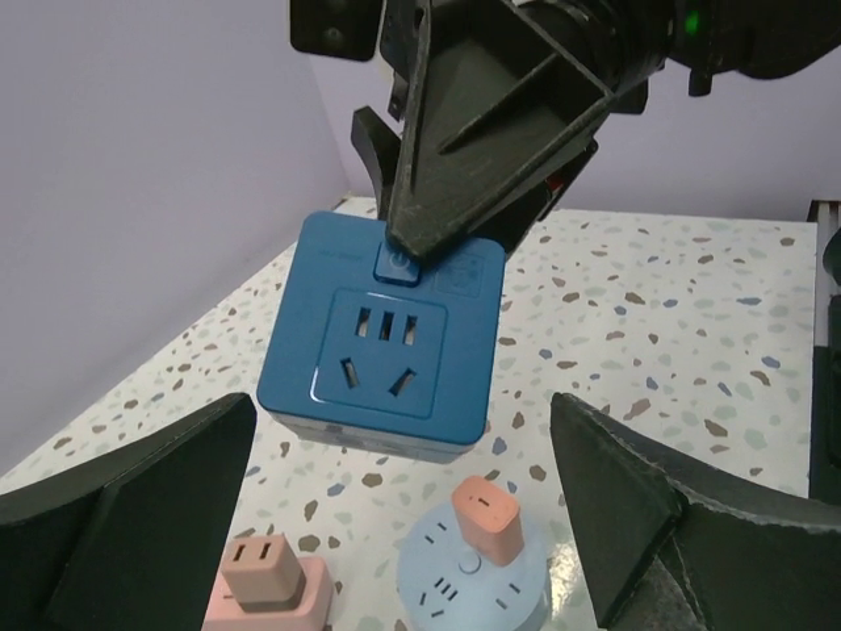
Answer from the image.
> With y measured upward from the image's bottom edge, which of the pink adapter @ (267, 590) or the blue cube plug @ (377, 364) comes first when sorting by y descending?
the blue cube plug
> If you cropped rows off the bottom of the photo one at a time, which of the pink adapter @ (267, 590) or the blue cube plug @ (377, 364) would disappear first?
the pink adapter
